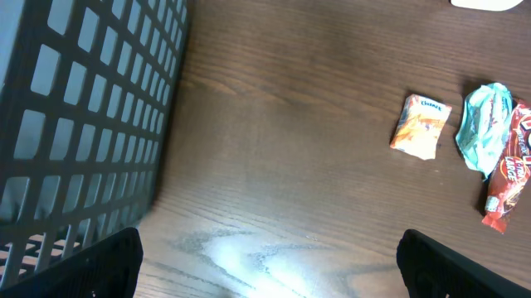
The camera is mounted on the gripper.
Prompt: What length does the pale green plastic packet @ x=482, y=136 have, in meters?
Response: Around 0.12m.

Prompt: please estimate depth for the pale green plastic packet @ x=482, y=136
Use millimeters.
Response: Around 326mm.

